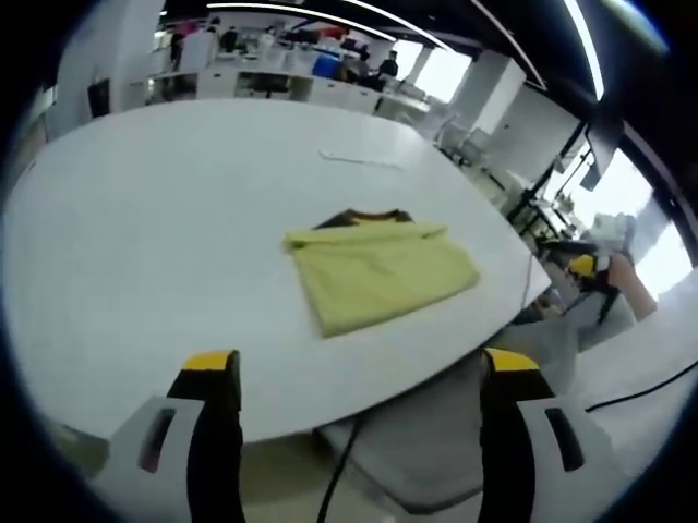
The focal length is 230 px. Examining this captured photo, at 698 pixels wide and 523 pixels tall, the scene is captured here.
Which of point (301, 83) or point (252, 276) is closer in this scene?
point (252, 276)

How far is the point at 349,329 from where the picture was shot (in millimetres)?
303

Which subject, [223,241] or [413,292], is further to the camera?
[413,292]

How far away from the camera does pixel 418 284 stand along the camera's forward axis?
0.402 metres

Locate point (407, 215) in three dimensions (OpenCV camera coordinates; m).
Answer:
(0.110, -0.093, 0.510)

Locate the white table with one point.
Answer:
(143, 217)

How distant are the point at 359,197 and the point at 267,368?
15.98 inches

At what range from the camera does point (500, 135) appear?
4.066m

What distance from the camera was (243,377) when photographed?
21.4 cm

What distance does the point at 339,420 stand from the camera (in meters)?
0.221

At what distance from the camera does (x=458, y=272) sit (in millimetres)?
465

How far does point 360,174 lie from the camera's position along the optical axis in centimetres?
60.0

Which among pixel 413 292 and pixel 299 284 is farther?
pixel 413 292

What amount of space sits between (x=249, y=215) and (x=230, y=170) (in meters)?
0.162

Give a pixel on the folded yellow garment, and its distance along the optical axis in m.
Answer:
(376, 275), 0.381 m

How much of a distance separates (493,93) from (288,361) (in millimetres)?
4801

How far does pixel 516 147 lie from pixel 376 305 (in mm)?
5476

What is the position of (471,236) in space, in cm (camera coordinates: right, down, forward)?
(32.2, -5.5, 60.4)

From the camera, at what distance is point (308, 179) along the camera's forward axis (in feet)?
1.648
